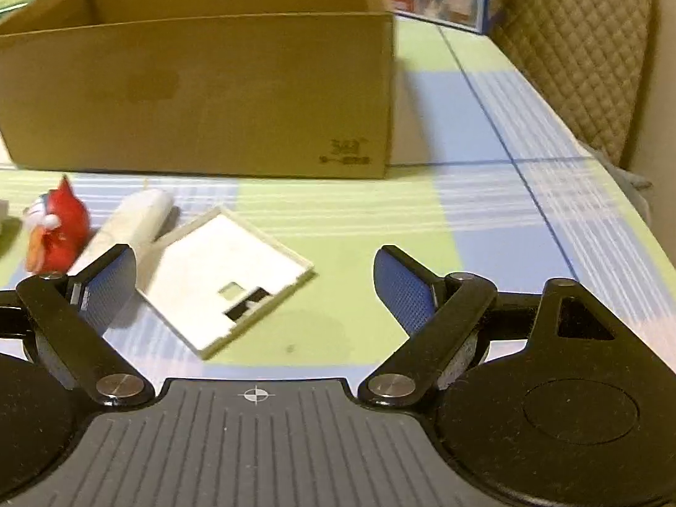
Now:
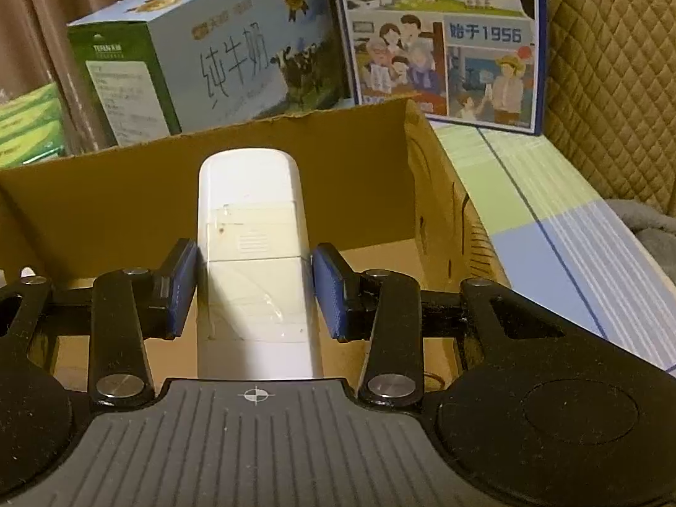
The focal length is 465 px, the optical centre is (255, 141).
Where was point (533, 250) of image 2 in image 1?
[454, 82]
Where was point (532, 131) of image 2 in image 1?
[478, 31]
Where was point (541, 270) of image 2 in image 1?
[456, 92]
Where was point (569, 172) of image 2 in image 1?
[498, 56]
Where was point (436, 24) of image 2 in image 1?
out of view
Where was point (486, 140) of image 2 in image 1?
[441, 31]
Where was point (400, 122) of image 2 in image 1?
out of view
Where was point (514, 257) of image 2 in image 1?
[437, 83]
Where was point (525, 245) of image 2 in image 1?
[448, 79]
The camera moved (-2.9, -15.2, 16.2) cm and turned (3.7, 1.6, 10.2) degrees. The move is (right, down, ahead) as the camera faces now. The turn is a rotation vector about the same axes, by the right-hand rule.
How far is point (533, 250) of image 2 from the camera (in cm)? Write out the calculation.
In image 1: (454, 82)
Lens distortion: too large to triangulate
Estimated depth: about 30.6 cm
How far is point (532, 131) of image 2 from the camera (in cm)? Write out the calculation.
In image 1: (478, 31)
Lens distortion: too large to triangulate
Estimated depth: about 42.1 cm
